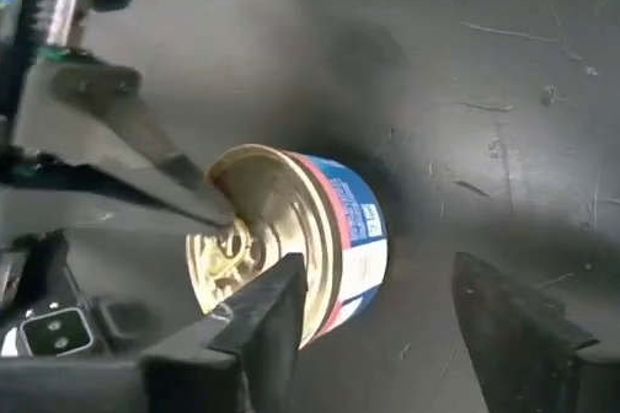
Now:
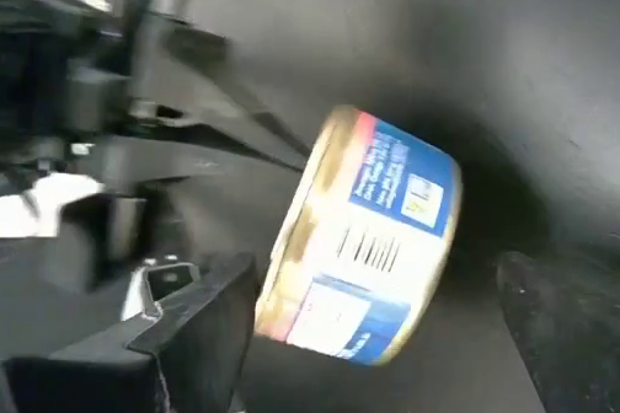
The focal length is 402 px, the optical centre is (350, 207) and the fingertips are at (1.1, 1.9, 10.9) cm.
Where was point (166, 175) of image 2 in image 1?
[54, 227]
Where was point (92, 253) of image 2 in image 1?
out of view
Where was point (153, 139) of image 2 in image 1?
[42, 188]
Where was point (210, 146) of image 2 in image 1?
[112, 197]
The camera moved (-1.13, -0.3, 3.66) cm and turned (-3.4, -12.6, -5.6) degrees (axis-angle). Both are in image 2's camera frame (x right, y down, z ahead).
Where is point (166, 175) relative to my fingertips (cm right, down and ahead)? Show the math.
In image 1: (54, 227)
Lens distortion: small, but there's too little parallax to triangulate reliably
Depth ≈ 17.1 cm
Right of the camera = (x - centre x) · depth / focal length = (166 - 350) · 17.1 / 402 = -7.8 cm
Down from the camera = (y - centre y) · depth / focal length = (175 - 207) · 17.1 / 402 = -1.4 cm
From the fingertips = (right, down, depth) - fingertips = (-7.8, -1.4, 17.1) - (1.1, 1.9, 10.9) = (-8.9, -3.3, 6.2) cm
Is that point where the fingertips would close? no
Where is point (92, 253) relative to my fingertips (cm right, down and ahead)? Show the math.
In image 1: out of view, so can't triangulate
Depth ≈ 17.5 cm
Right of the camera ≈ -11.4 cm
Down from the camera ≈ 2.1 cm
From the fingertips = (right, down, depth) - fingertips = (-11.4, 2.1, 17.5) - (1.1, 1.9, 10.9) = (-12.5, 0.2, 6.6) cm
Is that point where the fingertips would close? no
